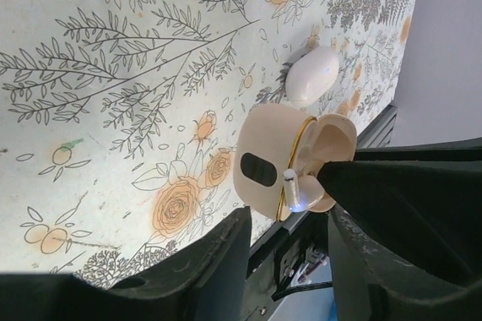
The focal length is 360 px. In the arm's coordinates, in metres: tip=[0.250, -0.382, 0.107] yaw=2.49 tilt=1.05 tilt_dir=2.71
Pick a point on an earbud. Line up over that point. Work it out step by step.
Earbud: pixel (305, 191)
Where the gripper would land: (130, 146)
Gap right in the image ~ 0.017 m
Gap up in the image ~ -0.001 m
Image right, in the arm's axes = (cos(yaw), sin(yaw)) = (cos(2.49), sin(2.49)) = (-0.795, 0.606)
Image up, in the arm's axes = (-sin(yaw), cos(yaw)) = (-0.606, -0.795)
Move = gap right * image right + gap up * image up = 0.017 * (-0.795, 0.606) + (-0.001) * (-0.606, -0.795) = (-0.013, 0.011) m
Target = tip + move = (0.250, -0.382) + (-0.013, 0.011) = (0.237, -0.371) m
Distance to move = sqrt((-0.013)**2 + 0.011**2) = 0.017 m
Already lined up (within 0.02 m)? 0.017 < 0.02, so yes
